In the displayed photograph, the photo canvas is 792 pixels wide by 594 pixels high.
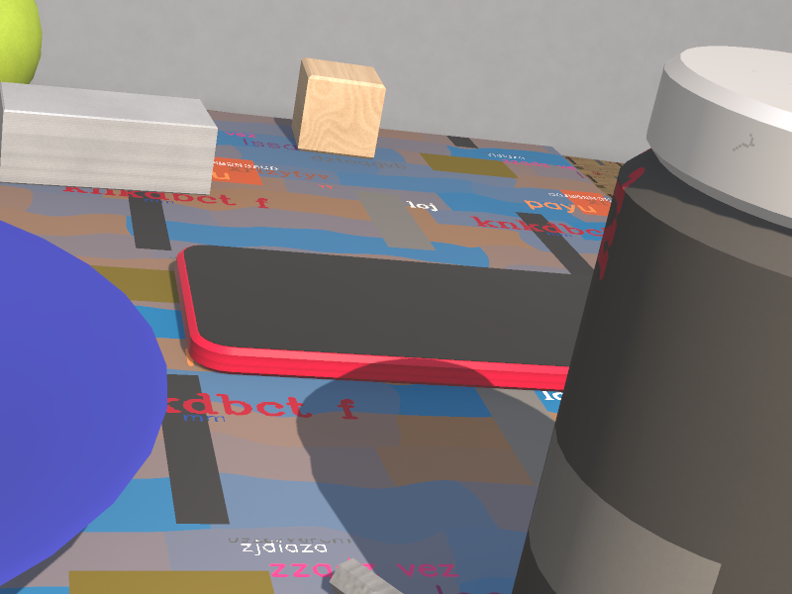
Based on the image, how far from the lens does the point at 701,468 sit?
18.2cm

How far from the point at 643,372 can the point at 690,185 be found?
0.093 ft

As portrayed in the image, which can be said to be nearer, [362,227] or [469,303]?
[469,303]

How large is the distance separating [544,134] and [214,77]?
3.554ft

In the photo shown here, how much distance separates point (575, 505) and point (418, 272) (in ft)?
0.708

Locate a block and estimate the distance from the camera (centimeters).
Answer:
[338, 108], 53.7 centimeters

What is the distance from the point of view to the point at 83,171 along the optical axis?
45.1 centimetres

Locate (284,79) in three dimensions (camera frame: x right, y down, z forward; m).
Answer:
(-0.346, -0.675, 3.919)

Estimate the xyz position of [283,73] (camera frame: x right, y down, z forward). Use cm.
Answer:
(-34.8, -69.2, 391.1)

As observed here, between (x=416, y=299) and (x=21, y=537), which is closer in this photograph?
(x=21, y=537)

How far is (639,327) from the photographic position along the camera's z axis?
18.7 cm

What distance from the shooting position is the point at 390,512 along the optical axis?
0.959ft

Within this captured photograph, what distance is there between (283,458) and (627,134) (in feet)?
13.082

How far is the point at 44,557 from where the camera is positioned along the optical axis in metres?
0.217

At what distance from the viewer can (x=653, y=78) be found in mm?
4106

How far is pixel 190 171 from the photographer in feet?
1.521

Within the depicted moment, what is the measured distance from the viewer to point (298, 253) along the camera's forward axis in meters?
0.409

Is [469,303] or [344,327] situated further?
[469,303]
